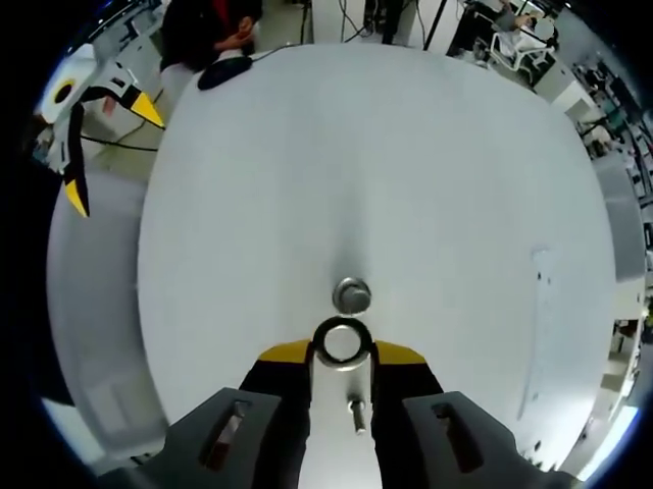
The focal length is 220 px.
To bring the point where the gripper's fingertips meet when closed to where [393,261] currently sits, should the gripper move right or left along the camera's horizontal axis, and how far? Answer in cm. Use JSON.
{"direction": "right", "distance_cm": 5.6}

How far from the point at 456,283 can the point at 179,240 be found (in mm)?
329

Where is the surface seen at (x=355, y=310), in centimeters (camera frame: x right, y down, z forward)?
(1.5, 4.1, 14.2)

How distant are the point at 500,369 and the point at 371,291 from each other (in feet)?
0.707

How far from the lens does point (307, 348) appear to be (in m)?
0.094

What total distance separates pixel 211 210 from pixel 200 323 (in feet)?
0.435

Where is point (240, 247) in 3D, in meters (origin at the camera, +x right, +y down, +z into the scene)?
(-0.100, -0.002, 0.217)

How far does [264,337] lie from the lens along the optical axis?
0.200m

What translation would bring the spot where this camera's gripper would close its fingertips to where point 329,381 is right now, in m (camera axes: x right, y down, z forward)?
(-0.009, 0.074, 0.066)

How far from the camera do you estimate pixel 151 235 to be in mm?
221

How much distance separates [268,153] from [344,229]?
132 millimetres

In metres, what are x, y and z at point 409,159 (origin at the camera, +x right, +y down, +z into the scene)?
(0.091, -0.107, 0.233)

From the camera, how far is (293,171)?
0.756 ft

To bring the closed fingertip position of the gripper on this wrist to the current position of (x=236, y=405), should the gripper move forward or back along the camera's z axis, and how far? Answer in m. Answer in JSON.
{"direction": "back", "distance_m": 0.077}

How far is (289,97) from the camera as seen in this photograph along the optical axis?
25.3cm

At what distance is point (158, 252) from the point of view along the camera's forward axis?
217 millimetres

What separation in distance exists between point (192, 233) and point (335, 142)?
0.670 ft

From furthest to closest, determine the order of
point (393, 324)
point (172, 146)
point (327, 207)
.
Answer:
point (172, 146), point (327, 207), point (393, 324)

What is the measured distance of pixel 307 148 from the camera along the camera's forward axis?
0.236 meters

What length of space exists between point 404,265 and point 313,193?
4.78 inches

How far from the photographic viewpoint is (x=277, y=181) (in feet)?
0.750

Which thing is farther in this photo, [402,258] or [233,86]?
[233,86]

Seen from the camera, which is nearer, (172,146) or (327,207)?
(327,207)

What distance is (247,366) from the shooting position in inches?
7.66

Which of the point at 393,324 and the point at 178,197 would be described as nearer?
the point at 393,324

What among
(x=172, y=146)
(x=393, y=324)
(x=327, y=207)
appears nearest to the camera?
(x=393, y=324)

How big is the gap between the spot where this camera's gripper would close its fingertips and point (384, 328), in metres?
0.090
